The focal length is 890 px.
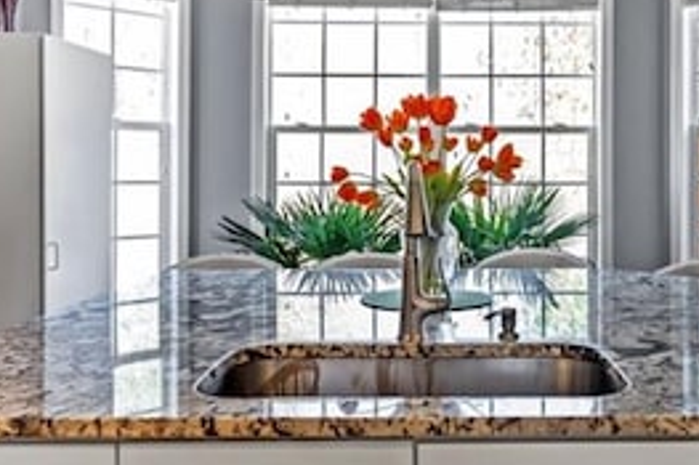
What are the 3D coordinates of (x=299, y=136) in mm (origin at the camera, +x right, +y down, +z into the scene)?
(-252, -509, 4697)

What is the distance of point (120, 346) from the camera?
5.83 ft

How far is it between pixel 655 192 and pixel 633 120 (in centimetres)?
40

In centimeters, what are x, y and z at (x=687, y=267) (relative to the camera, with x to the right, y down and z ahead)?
(118, 12, 300)

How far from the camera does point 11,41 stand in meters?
3.39

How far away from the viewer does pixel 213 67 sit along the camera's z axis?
4.64 m

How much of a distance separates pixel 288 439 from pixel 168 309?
945mm

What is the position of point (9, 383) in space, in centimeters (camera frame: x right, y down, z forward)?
(-54, 24, 152)

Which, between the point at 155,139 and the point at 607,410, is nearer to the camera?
the point at 607,410

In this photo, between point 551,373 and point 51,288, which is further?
point 51,288

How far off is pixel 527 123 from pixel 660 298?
251 cm

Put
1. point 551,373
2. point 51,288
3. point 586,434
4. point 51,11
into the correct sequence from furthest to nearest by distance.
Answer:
point 51,11
point 51,288
point 551,373
point 586,434

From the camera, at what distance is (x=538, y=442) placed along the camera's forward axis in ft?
4.21

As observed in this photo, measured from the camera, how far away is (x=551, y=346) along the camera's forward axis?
1.73 metres

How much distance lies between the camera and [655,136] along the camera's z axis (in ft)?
14.8

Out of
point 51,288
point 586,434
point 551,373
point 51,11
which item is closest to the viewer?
point 586,434

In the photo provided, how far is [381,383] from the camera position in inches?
70.9

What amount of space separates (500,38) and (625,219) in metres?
1.16

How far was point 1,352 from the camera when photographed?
177 centimetres

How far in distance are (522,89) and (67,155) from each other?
7.56 feet

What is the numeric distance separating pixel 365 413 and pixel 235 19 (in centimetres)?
366

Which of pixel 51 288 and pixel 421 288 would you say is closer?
pixel 421 288

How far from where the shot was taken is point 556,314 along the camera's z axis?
2.04 meters
